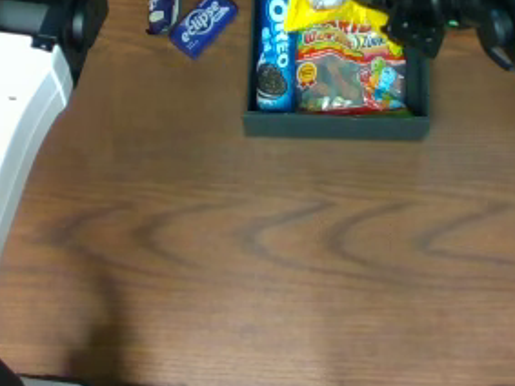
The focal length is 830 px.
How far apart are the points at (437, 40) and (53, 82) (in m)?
0.357
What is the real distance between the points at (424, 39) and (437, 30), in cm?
1.7
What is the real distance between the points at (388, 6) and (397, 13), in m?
0.025
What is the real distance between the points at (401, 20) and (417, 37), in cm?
2.4
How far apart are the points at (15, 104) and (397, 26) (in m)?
0.341
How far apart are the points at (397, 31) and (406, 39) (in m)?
0.013
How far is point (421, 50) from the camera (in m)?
0.726
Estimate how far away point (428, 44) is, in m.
0.731
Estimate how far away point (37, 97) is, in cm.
49.3
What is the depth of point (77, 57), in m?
0.542
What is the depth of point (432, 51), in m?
0.734
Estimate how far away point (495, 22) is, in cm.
57.3
